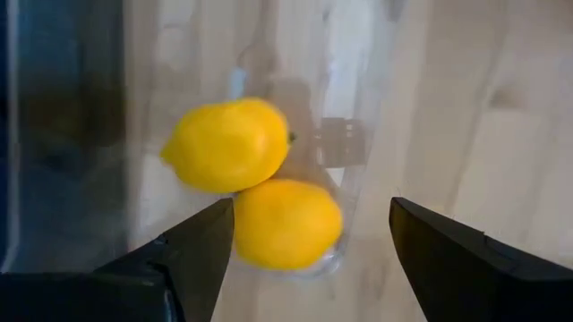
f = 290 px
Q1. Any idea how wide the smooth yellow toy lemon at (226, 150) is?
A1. 4.6 centimetres

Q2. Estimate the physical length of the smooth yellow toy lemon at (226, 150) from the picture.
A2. 6.9 centimetres

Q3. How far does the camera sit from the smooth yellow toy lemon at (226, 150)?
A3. 14.4 centimetres

